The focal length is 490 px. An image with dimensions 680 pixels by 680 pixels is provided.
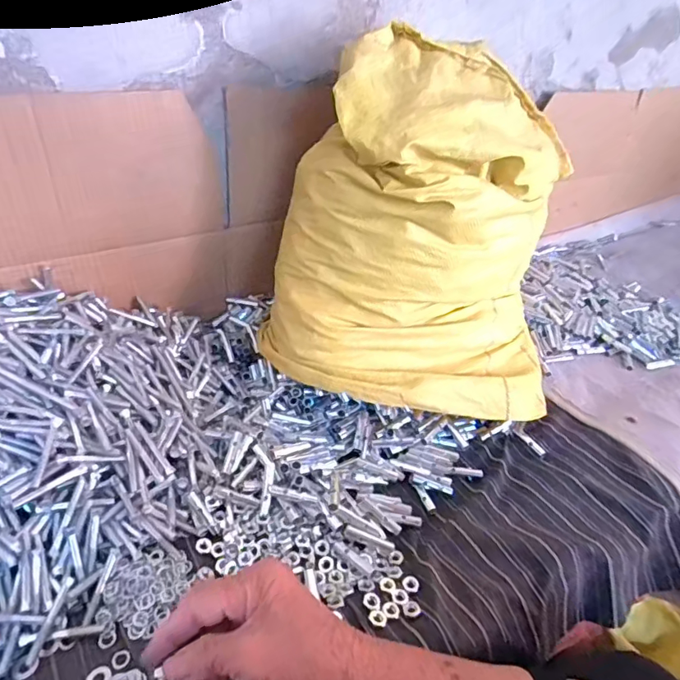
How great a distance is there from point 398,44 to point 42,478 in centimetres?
50.6

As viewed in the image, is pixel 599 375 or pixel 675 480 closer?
pixel 675 480

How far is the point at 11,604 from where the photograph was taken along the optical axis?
363mm

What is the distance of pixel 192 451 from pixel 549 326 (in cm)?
54.6

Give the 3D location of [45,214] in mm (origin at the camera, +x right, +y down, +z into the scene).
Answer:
(-291, -124, 488)

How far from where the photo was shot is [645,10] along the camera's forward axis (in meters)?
0.764

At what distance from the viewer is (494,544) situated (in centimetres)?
44.5

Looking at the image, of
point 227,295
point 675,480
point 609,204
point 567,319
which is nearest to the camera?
point 675,480

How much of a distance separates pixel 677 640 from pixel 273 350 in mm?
664

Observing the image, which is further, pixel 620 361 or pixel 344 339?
pixel 620 361

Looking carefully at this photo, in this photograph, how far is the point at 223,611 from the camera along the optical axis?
0.975 ft

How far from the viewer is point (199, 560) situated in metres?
0.419

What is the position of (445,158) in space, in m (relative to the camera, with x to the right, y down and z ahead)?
(0.096, -0.166, 0.449)

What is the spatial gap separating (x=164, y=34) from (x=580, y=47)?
0.609 meters

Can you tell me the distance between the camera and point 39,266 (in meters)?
0.514

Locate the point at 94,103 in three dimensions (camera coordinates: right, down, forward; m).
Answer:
(-0.232, -0.223, 0.467)

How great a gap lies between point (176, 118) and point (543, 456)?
535mm

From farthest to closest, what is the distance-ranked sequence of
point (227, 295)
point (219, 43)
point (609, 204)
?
point (609, 204) > point (227, 295) > point (219, 43)

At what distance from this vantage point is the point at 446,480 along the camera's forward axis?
1.672 feet

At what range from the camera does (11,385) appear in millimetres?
434

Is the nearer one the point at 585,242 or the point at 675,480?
the point at 675,480

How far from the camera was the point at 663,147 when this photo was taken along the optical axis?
1013mm

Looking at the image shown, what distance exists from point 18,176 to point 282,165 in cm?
26.8
